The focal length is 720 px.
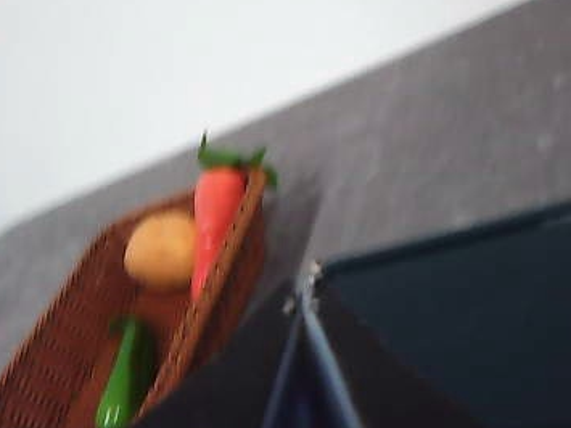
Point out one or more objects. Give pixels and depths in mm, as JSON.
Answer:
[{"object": "carrot", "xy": [213, 216], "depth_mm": 566}, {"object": "tray", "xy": [547, 306], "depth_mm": 399}, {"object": "fruit", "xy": [163, 250], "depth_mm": 585}, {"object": "pepper", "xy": [121, 377], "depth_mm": 505}, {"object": "basket", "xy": [57, 361], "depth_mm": 584}]

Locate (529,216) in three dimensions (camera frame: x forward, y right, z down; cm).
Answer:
(45.9, 15.5, 0.1)

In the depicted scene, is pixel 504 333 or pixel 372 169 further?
pixel 372 169

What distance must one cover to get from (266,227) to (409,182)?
5.66 inches

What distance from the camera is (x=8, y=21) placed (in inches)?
34.57

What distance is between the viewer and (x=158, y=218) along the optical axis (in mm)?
612

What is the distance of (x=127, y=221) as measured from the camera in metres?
0.67

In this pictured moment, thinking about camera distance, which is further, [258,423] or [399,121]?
[399,121]

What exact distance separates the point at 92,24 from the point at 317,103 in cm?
28.8

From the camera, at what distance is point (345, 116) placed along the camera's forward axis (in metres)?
0.74

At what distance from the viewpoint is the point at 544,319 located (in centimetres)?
39.4

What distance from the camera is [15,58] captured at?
0.91 m

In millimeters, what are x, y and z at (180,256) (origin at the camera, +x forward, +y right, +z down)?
(581, -83, 33)

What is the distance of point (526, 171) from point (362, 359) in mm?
437

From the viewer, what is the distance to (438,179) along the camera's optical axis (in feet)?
1.83

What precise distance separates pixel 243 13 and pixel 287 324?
737 mm

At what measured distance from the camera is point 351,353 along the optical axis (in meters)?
0.10
